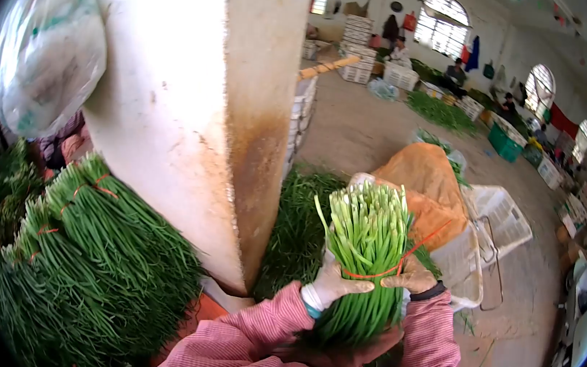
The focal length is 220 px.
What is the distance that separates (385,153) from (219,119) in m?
1.713

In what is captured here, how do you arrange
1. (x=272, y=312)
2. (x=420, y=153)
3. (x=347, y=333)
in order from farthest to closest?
1. (x=420, y=153)
2. (x=347, y=333)
3. (x=272, y=312)

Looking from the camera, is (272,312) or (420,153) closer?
(272,312)

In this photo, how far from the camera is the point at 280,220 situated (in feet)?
3.412

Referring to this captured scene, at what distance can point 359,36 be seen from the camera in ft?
10.383

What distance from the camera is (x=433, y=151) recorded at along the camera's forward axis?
1111mm

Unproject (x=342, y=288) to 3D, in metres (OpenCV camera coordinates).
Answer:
(0.075, 0.166, 0.317)

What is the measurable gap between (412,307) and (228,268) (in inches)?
22.21

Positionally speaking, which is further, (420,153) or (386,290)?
(420,153)

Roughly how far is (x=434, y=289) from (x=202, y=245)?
63.1 cm

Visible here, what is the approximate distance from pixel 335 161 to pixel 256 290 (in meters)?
1.034

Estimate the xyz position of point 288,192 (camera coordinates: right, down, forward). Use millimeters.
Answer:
(-25, 45, 1125)

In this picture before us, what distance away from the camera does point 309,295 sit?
33.0 centimetres

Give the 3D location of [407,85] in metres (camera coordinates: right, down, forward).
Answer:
(2.176, -1.847, 3.547)

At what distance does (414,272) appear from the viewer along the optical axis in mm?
305

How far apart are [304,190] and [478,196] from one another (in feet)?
3.706

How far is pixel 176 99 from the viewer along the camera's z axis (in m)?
0.305

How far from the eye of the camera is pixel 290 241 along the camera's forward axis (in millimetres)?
1020

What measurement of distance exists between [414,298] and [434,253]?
34.44 inches

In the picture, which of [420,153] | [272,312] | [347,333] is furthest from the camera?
[420,153]

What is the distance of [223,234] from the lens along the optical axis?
0.522 meters

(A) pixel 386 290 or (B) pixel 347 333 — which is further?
(B) pixel 347 333

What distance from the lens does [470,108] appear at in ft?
10.734
